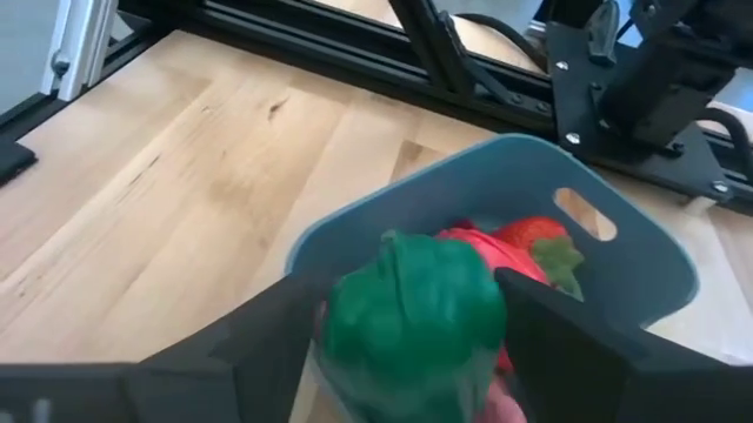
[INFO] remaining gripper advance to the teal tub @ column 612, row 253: 6.8 centimeters
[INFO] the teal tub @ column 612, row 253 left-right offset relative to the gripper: 10.3 centimeters right
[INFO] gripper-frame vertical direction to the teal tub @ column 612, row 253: down
